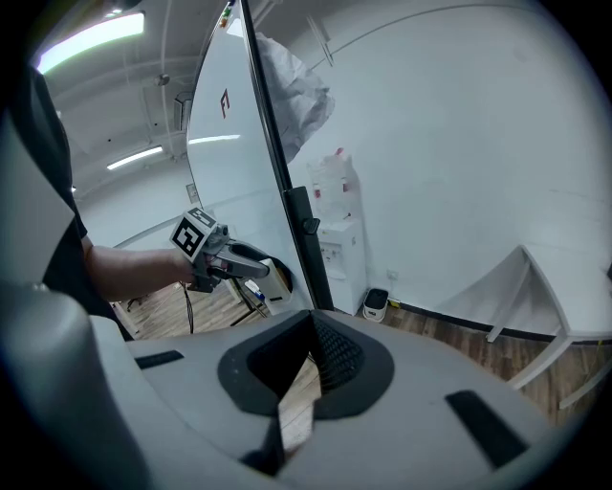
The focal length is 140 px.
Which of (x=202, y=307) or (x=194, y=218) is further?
(x=202, y=307)

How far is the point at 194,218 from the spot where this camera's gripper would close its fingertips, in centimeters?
23.2

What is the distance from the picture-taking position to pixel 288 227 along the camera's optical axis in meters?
0.248

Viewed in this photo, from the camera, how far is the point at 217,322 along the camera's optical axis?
1466 millimetres

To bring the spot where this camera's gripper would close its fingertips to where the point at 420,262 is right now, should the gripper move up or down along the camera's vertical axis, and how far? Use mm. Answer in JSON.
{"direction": "down", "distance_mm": 91}

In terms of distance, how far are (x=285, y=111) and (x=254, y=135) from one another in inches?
2.57

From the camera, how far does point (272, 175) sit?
0.219 m

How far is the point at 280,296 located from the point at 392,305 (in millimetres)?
1277

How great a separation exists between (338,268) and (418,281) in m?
0.635

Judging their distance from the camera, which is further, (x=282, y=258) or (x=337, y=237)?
(x=337, y=237)

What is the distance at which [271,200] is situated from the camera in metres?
0.251

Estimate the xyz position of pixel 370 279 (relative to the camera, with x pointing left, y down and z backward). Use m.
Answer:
(-0.568, 0.344, -1.245)

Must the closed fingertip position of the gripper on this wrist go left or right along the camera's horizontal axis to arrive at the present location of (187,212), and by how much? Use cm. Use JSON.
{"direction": "left", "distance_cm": 19.7}

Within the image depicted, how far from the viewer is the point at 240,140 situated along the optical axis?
238mm

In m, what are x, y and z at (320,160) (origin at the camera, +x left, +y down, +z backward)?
(-0.083, -0.559, -0.903)

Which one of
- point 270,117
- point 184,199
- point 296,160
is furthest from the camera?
point 184,199

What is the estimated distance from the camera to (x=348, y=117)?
78.8cm

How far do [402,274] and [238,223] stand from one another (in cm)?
116.1

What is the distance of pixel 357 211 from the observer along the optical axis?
1075mm

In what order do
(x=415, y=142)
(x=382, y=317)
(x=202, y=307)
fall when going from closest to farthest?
(x=415, y=142) → (x=382, y=317) → (x=202, y=307)

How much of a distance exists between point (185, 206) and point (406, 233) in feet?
16.309

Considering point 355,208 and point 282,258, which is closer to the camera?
point 282,258

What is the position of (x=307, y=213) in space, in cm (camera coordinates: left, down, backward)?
(0.2, -4.2, -20.9)

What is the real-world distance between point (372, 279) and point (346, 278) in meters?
0.324

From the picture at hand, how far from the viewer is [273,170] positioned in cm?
20.6

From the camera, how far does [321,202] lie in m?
1.036

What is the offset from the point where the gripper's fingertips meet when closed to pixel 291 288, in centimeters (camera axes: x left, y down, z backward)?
(3.4, 5.5, -22.3)
